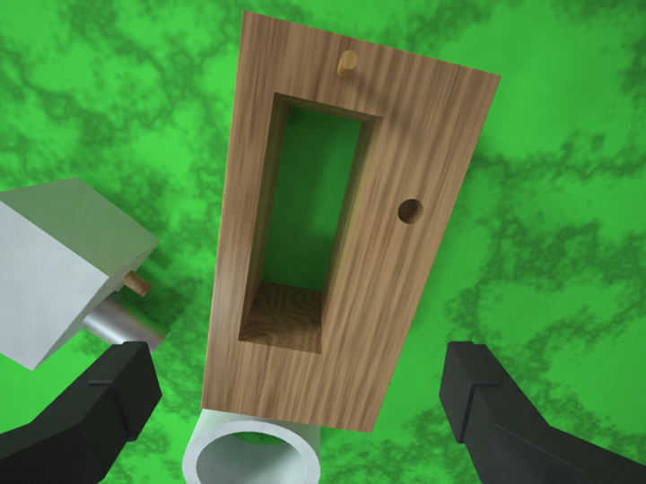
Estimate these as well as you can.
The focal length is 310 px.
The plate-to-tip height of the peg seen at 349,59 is 2cm.
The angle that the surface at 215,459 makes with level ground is 90 deg.
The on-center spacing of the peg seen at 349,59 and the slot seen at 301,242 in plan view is 7cm.
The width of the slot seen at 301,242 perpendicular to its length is 4cm.
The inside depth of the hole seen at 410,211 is 1cm.
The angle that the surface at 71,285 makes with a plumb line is 90 deg.
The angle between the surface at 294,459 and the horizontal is 90 deg.
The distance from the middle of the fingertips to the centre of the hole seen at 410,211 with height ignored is 6cm.
